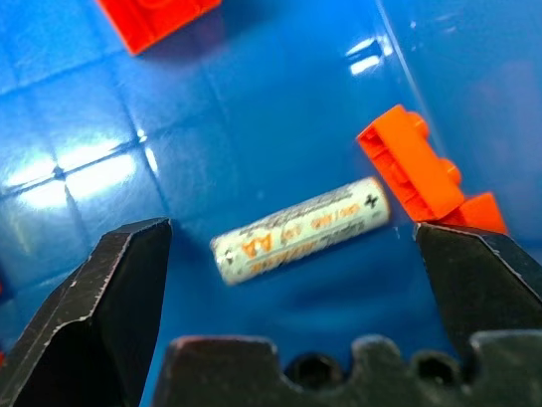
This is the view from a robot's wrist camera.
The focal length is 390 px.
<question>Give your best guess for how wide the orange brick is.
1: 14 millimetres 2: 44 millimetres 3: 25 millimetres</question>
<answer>1</answer>
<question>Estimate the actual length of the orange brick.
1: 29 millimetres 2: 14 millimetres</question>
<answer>1</answer>
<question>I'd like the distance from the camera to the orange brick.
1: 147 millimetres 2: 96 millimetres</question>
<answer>2</answer>
